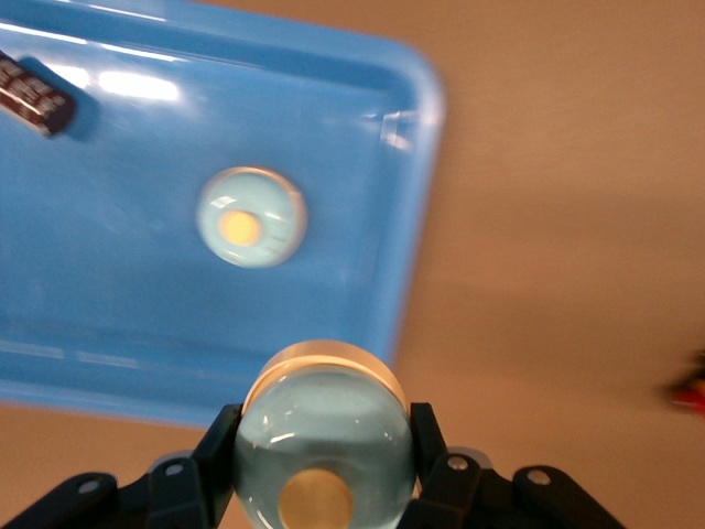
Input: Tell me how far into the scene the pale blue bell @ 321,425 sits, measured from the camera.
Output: around 12.3cm
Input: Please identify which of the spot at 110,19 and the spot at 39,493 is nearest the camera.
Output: the spot at 110,19
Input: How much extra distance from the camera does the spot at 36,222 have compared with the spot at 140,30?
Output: around 4.8cm
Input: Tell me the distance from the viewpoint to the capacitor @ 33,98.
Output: around 24.1cm
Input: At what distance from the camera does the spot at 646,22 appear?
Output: around 25.9cm
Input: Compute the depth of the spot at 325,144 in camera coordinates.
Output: around 27.5cm
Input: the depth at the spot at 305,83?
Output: around 26.4cm
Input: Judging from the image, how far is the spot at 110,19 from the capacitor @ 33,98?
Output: around 6.4cm
